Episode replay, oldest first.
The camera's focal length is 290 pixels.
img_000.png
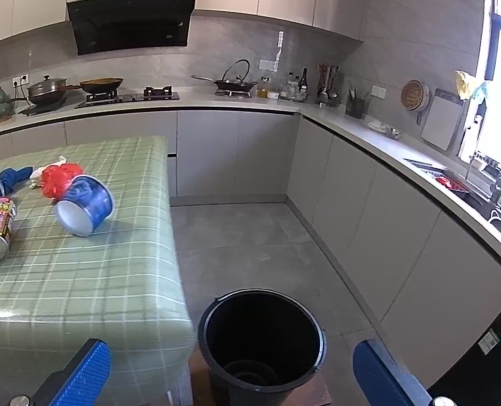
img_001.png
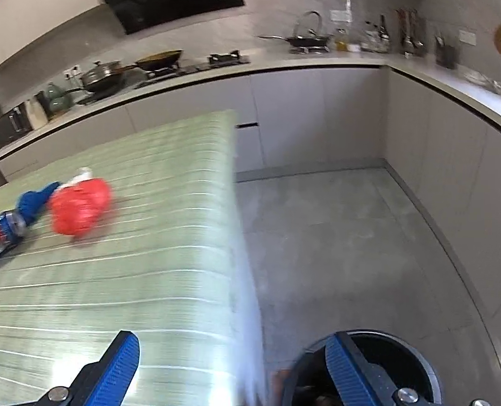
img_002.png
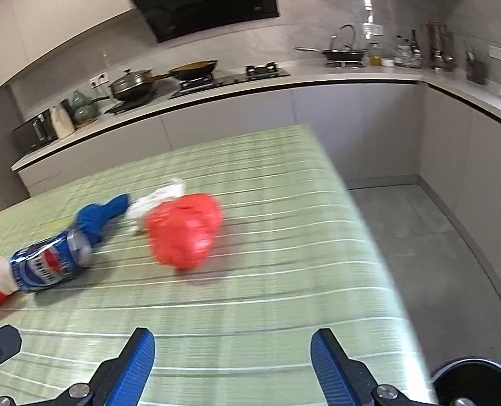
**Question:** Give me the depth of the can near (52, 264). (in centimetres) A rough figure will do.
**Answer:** 28

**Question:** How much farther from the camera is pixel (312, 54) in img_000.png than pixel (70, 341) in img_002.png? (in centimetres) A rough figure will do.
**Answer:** 206

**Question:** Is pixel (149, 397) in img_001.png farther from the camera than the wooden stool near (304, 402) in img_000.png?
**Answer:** no

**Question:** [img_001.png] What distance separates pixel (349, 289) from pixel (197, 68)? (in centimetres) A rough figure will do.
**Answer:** 152

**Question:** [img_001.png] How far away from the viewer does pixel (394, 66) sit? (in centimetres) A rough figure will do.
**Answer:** 143

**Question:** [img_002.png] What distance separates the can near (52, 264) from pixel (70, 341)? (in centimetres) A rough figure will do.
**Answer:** 10

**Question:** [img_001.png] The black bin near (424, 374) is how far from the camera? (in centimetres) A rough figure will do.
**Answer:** 30

